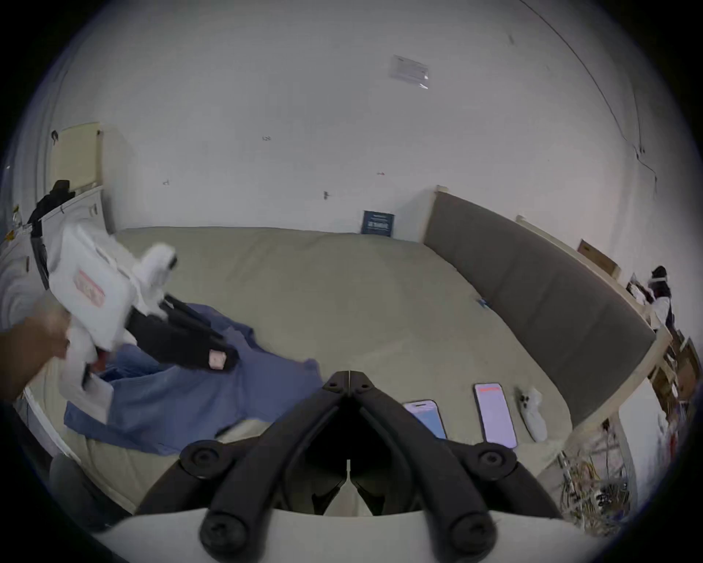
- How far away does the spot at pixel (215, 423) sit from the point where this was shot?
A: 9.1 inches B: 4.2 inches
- A
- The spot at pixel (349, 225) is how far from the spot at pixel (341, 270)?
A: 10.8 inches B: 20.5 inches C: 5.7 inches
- B
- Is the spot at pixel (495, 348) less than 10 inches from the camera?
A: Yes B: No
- B
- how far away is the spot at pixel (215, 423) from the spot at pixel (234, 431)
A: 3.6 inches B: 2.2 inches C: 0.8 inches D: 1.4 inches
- D
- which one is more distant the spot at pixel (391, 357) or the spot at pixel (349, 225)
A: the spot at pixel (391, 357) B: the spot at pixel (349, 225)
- B
